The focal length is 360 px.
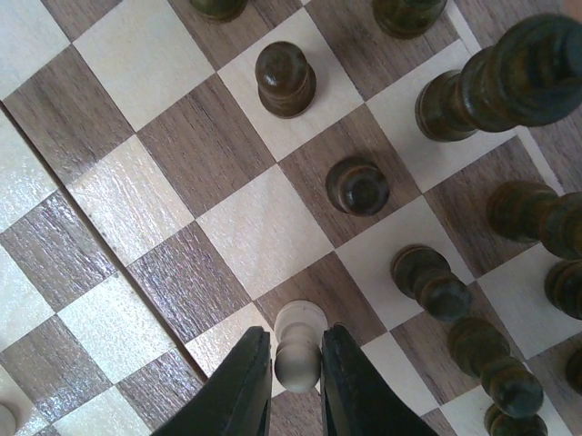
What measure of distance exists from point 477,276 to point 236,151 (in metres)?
0.079

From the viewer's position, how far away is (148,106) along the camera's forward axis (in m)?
0.102

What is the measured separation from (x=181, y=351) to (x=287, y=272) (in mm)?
44

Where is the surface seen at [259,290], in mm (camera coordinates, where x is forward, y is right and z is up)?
(109, -10, -22)

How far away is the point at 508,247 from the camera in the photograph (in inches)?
4.03

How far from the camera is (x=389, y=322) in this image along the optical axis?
10.8 centimetres

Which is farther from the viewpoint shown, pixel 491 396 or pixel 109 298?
pixel 109 298

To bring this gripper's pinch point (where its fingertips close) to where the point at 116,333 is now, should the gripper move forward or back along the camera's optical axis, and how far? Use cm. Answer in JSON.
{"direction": "forward", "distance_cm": 2.0}

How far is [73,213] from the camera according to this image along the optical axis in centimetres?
10.9

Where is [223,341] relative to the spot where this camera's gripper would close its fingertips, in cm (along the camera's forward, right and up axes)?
(1.7, -2.3, -0.5)

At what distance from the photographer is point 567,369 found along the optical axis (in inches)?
4.21

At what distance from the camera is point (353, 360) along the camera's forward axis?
0.224 ft

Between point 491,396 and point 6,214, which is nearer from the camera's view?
point 491,396

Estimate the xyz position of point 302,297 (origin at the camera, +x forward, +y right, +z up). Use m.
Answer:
(0.108, 0.003, -0.024)

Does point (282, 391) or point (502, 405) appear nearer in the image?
point (502, 405)

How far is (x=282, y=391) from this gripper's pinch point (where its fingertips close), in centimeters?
3.0

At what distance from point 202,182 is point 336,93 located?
4.6 cm

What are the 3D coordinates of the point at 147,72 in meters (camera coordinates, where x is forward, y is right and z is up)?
(0.100, -0.041, 0.041)

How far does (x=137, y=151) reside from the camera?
0.104 metres

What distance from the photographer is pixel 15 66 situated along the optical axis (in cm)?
10.3

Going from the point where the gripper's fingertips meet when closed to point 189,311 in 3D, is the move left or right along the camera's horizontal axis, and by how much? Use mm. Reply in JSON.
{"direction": "left", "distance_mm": 33}

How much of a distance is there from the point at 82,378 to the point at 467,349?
0.123m

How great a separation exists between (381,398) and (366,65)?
0.266 feet

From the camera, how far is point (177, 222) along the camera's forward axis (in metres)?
0.107
